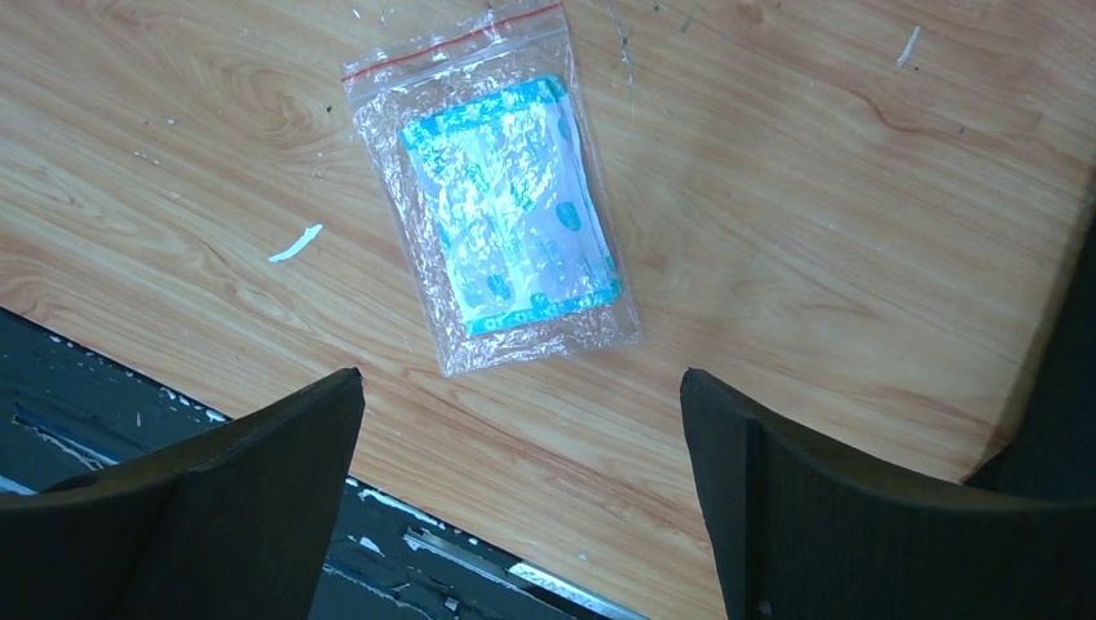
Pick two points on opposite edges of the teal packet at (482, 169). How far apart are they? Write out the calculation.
Actual size ≈ 13.1 cm
Endpoints: (449, 33), (529, 359)
Size in pixels = sqrt((529 - 449)^2 + (359 - 33)^2) = 336 px
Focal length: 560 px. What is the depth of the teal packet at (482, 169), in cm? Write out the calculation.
Depth = focal length * actual size / size in pixels = 560 * 13.1 / 336 = 21.8 cm
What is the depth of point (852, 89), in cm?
18.3
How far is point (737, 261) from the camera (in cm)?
21.1
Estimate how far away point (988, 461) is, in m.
0.218
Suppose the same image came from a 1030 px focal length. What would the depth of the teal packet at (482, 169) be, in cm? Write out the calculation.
Depth = focal length * actual size / size in pixels = 1030 * 13.1 / 336 = 40.2 cm
